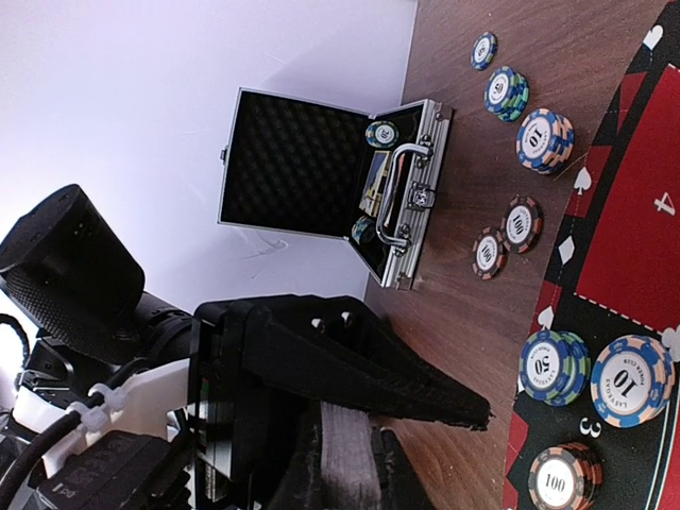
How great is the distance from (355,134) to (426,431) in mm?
426

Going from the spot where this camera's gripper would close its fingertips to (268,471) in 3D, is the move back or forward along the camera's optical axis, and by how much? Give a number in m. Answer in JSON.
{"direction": "forward", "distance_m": 0.033}

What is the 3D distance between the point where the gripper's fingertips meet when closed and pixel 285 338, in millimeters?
36

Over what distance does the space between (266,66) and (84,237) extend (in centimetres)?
50.3

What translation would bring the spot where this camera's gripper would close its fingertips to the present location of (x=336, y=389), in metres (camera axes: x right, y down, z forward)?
(-0.004, -0.014, 0.008)

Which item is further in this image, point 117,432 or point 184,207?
point 184,207

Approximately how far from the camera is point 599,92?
0.163 metres

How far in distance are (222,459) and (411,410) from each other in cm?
6.9

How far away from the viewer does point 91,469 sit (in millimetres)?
61

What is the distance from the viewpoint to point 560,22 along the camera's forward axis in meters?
0.191

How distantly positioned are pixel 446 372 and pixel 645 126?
240 mm

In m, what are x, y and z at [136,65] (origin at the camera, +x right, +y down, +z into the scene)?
(-0.349, -0.312, 0.478)

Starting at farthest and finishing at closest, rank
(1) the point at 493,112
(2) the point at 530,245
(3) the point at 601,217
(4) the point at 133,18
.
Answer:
(4) the point at 133,18, (1) the point at 493,112, (2) the point at 530,245, (3) the point at 601,217

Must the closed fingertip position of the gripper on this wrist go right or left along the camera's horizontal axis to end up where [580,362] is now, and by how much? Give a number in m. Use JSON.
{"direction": "right", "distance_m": 0.118}

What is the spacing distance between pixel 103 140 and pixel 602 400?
2.227 ft

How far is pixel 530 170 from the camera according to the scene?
22.4cm

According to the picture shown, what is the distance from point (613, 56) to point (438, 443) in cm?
31.7

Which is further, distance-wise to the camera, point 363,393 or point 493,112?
point 493,112

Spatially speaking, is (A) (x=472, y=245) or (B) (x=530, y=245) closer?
(B) (x=530, y=245)

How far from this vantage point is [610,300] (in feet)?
0.480

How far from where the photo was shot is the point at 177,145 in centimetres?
51.8

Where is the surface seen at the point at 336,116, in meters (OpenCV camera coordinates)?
(-0.014, -0.206, 0.523)

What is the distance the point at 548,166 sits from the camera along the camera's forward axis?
0.195 m

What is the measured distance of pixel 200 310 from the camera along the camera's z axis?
0.117 m

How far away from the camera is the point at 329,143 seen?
53.4 cm

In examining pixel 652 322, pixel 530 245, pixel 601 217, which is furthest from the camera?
pixel 530 245

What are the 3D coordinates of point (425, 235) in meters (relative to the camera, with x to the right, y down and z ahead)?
(0.085, -0.017, 0.376)
